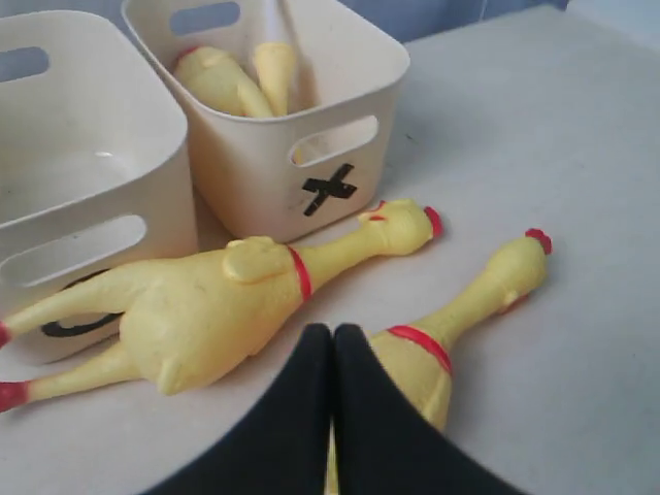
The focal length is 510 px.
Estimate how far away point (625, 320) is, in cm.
40.4
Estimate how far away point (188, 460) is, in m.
0.32
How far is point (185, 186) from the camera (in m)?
0.32
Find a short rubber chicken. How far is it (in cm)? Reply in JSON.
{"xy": [200, 311], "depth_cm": 30.6}
